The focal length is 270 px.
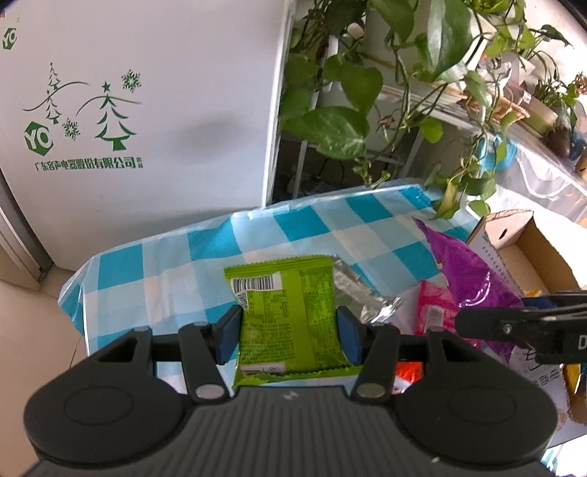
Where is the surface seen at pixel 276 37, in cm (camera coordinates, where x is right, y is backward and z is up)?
(-1.2, -18.7, 18.1)

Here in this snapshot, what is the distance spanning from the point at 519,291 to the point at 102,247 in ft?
1.995

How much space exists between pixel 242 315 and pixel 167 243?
18.5cm

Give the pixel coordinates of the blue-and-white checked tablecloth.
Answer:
(226, 262)

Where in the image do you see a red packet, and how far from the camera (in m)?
[409,371], 0.179 m

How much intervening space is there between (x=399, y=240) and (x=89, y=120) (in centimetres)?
41.7

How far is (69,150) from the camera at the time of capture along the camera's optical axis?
260 mm

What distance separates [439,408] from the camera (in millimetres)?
48

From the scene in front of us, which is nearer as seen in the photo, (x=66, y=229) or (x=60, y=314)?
(x=66, y=229)

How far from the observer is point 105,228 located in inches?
14.71

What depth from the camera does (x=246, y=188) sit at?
317 mm

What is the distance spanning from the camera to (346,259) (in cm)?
30.0

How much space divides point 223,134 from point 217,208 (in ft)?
0.345

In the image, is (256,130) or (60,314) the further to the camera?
(60,314)

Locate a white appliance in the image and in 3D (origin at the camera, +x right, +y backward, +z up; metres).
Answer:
[146, 109], at (-0.151, -0.234, 0.144)

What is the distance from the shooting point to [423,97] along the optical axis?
255 millimetres

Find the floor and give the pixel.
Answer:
(33, 323)

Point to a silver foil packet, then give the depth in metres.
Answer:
(363, 289), 0.236 metres

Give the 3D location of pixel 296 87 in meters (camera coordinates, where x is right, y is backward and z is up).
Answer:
(0.007, -0.279, 0.184)

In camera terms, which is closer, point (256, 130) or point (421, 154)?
point (256, 130)

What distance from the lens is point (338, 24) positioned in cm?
26.5

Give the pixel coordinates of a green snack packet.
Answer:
(289, 312)

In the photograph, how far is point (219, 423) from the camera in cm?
4.8
